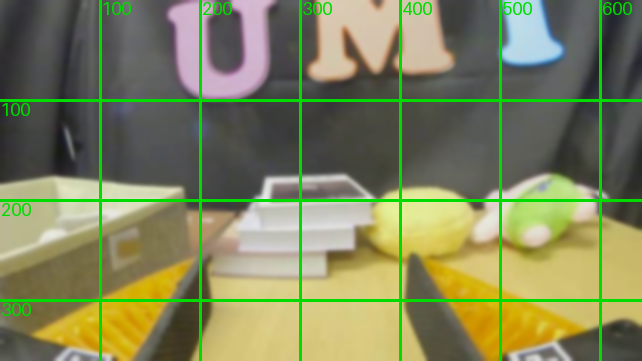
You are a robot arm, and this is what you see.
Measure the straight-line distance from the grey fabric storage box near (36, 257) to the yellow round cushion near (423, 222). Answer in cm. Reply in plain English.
Just about 49.0 centimeters.
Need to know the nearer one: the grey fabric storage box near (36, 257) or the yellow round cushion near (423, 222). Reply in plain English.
Closer: the grey fabric storage box
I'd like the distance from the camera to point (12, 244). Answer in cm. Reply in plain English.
Depth: 34.3 centimeters.
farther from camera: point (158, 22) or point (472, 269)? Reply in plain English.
Point (158, 22) is further.
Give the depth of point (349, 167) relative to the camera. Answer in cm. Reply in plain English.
Close to 99.6 centimeters.
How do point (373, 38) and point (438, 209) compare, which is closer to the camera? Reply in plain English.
Going with point (438, 209).
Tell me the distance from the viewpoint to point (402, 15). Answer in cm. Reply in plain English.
Estimated at 89.1 centimeters.
